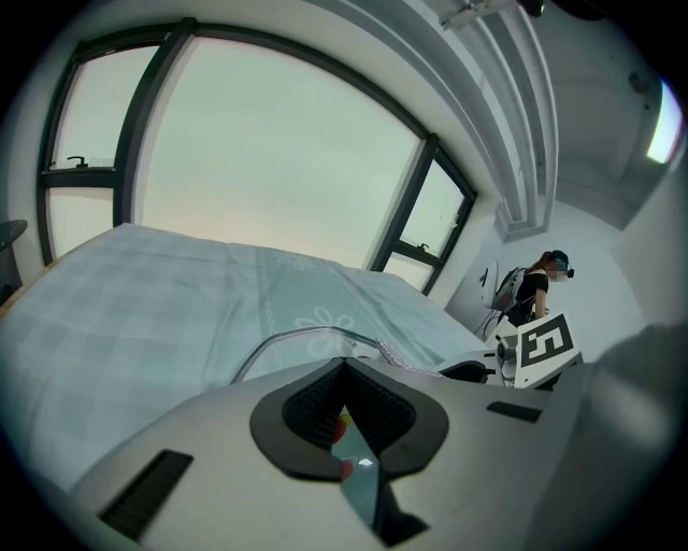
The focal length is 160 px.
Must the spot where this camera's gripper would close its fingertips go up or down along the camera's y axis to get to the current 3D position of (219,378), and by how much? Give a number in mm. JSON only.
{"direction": "down", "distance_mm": 74}

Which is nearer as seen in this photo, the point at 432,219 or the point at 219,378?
the point at 219,378

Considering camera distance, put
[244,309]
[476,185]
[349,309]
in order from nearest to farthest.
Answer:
[244,309]
[349,309]
[476,185]

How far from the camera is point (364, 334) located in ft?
1.160

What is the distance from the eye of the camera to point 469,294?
1.721m

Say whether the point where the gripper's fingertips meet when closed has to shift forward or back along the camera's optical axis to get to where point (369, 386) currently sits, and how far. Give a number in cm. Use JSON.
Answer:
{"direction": "back", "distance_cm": 3.6}

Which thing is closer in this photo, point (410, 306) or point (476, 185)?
point (410, 306)

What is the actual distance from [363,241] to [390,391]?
1.139m

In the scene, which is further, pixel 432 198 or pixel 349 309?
pixel 432 198

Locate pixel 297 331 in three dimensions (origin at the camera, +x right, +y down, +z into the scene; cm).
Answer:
(-8.5, 10.2, 28.3)

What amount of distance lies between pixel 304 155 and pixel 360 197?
0.423 m

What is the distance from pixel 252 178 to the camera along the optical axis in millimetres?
690

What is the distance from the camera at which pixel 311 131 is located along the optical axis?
0.687 m

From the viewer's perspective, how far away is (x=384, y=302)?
21.12 inches

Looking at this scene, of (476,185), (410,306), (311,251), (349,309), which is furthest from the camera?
(476,185)

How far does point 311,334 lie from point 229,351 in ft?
0.468

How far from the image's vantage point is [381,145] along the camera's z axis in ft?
2.822

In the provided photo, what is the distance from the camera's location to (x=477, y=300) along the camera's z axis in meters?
1.938

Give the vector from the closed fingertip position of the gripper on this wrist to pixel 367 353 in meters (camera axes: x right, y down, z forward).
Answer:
(0.038, 0.097, 0.188)

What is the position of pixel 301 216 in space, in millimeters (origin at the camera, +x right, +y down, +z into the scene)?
(-244, -345, 897)

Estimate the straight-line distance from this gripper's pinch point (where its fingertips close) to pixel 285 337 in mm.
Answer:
192

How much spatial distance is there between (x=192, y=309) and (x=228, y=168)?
0.776 metres

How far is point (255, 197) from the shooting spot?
743 mm

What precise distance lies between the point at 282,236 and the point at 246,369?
839 millimetres

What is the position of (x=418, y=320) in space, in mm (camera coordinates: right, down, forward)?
(252, 148, 509)

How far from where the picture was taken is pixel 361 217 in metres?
1.058

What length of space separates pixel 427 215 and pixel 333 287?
1199mm
